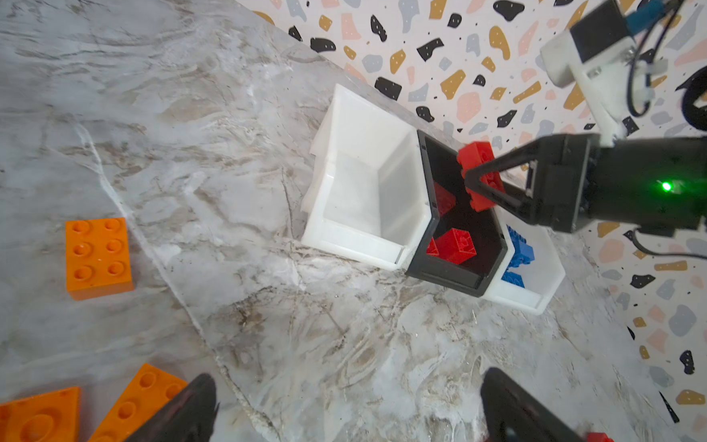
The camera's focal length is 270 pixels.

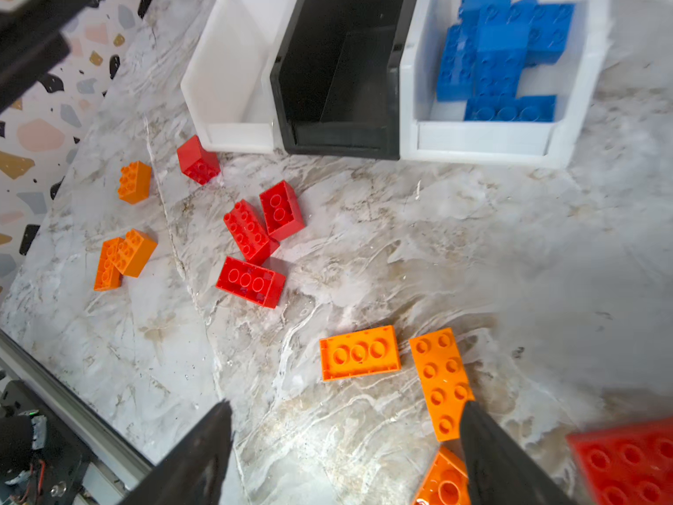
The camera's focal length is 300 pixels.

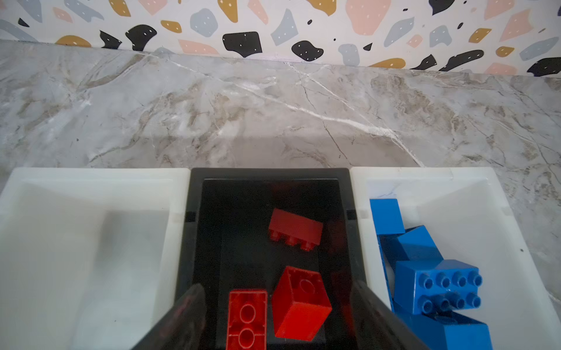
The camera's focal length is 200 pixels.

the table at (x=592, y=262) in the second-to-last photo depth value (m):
0.201
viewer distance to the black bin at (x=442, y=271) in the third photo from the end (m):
0.315
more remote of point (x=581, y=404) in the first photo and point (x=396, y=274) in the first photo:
point (x=581, y=404) in the first photo
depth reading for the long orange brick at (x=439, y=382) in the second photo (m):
0.202
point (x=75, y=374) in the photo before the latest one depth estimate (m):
0.383
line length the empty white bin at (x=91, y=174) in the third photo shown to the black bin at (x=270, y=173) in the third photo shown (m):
0.127
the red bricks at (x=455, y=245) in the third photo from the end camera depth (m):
0.347
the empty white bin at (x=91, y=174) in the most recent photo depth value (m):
0.139
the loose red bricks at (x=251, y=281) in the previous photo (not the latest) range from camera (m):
0.287
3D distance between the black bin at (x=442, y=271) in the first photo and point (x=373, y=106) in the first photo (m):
0.205
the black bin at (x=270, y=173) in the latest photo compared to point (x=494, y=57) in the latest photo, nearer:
black bin at (x=270, y=173) in the latest photo
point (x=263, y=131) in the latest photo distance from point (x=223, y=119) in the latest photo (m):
0.055
